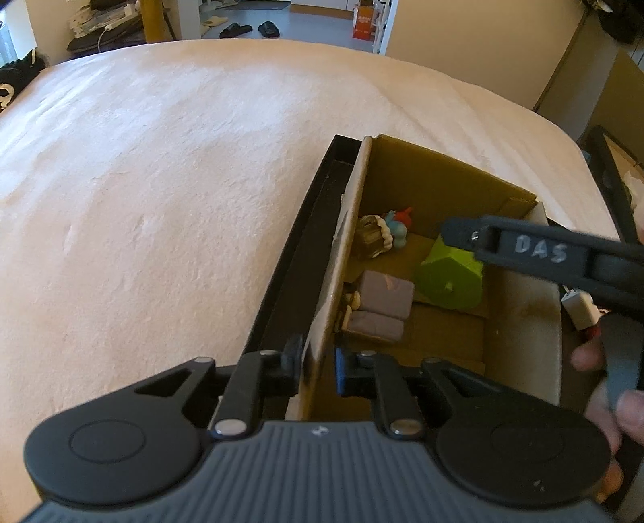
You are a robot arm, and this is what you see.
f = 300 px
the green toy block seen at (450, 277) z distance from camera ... 192 millimetres.
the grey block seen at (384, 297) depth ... 179 millimetres.
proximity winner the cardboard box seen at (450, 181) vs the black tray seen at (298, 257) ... The cardboard box.
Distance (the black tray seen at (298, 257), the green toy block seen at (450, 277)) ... 115 millimetres.
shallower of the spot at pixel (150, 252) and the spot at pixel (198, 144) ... The spot at pixel (150, 252).
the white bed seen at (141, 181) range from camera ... 265 millimetres.
